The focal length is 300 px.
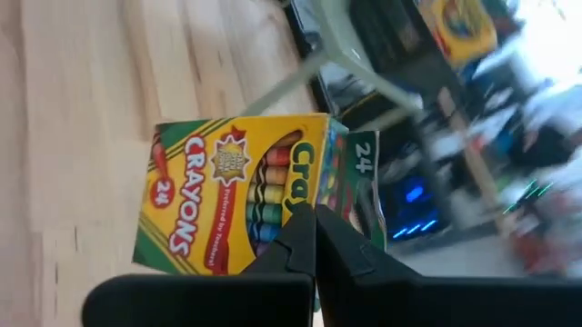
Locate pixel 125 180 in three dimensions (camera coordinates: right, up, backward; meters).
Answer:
(-0.121, -0.011, -0.218)

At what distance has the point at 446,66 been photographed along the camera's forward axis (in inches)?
11.32

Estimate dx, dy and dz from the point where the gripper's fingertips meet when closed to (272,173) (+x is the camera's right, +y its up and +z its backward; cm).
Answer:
(-1.7, 1.5, -1.1)

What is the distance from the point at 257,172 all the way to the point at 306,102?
0.39 meters

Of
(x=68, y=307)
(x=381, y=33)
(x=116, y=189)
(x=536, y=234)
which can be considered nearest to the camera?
(x=68, y=307)

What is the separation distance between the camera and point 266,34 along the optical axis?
0.48m

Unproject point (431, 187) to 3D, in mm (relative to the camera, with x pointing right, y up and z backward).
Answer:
(1092, -170, -2248)

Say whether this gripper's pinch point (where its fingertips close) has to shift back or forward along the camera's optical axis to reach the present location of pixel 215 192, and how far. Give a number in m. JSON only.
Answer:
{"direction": "forward", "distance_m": 0.020}

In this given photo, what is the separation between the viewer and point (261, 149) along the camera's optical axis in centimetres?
12.5

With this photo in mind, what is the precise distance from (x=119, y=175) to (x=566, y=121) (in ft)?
7.24

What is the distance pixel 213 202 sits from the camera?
12.8 centimetres

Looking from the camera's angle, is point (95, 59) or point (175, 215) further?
point (95, 59)

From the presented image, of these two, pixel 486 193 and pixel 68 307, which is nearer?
pixel 68 307

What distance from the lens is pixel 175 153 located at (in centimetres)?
14.3

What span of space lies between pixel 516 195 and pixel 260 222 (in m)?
2.24

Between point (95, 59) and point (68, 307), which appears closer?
point (68, 307)

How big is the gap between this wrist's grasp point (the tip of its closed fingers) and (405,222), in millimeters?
2482

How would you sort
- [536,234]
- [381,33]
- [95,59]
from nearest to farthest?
[95,59]
[381,33]
[536,234]

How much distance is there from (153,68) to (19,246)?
0.18 m

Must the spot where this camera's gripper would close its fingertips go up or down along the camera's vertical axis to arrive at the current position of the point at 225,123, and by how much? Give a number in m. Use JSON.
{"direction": "up", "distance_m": 0.037}

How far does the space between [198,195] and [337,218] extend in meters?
0.07

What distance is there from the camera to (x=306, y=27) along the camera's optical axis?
0.55 meters

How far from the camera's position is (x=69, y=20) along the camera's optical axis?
0.23 meters

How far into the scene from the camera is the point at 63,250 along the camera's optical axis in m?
0.17

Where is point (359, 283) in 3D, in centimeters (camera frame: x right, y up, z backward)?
(1.4, -2.3, -5.6)

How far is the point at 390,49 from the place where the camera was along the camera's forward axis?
0.26 m
